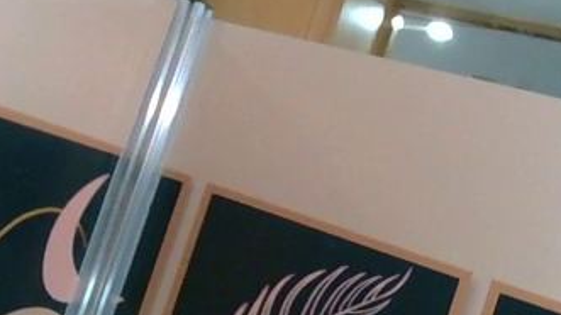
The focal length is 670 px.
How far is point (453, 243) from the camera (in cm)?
70.5
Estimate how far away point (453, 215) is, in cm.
70.8
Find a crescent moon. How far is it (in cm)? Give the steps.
Position in the image: (56, 271)
Edges: (52, 296), (84, 187)
Size in the image = sqrt((84 - 52)^2 + (296 - 187)^2) = 114 px
Physical size: about 13.5 cm
Distance = focal length * physical size / size in the image = 670 * 13.5 / 114 = 79.3 cm
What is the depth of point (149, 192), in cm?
83.3
